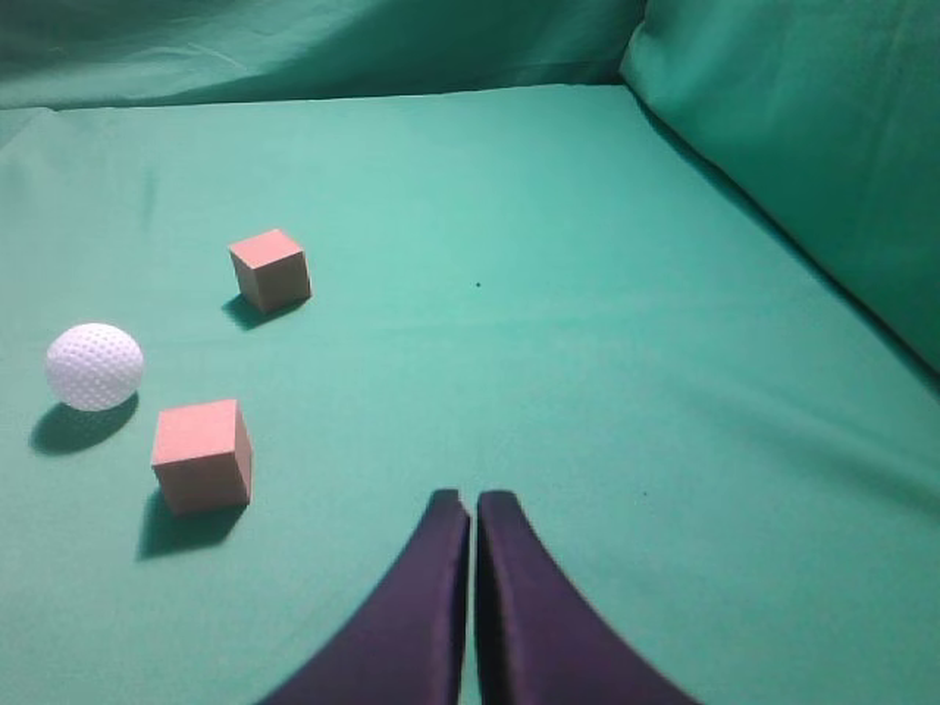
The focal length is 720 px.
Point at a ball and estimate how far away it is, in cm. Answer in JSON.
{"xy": [93, 366], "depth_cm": 31.1}
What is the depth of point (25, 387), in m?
0.347
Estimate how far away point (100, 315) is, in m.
0.393
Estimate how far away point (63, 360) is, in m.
0.309
